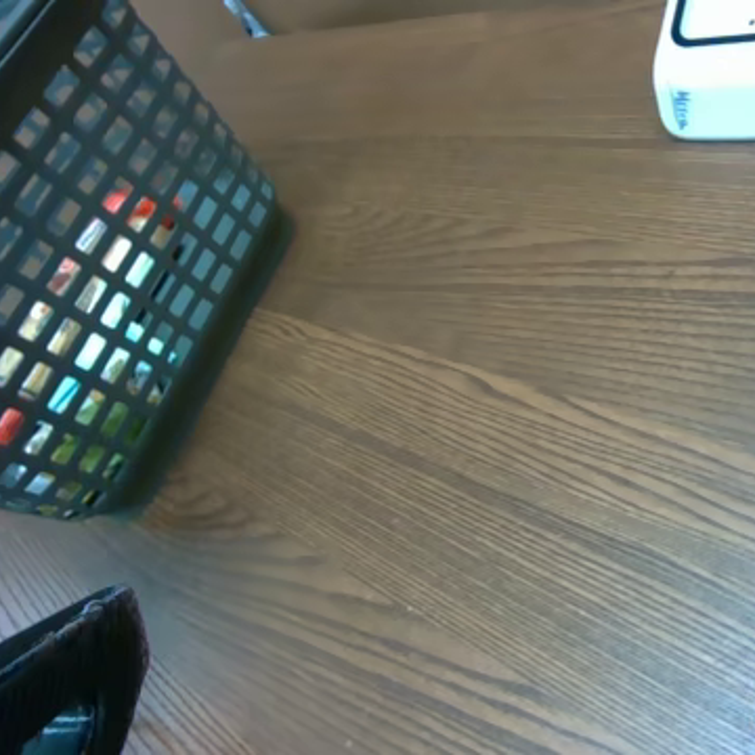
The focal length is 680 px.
Please say distance from gripper finger tip until the white scanner at (x=735, y=42). Tell me briefly.
=> 44.2 cm.
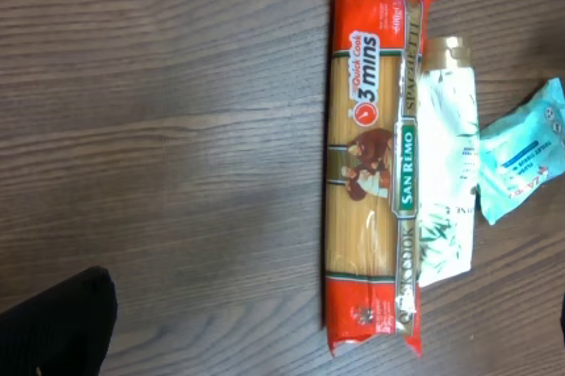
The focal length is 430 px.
Please say distance from gripper finger tip until the spaghetti packet at (x=372, y=292). Tell me briefly.
=> 26.0 cm.
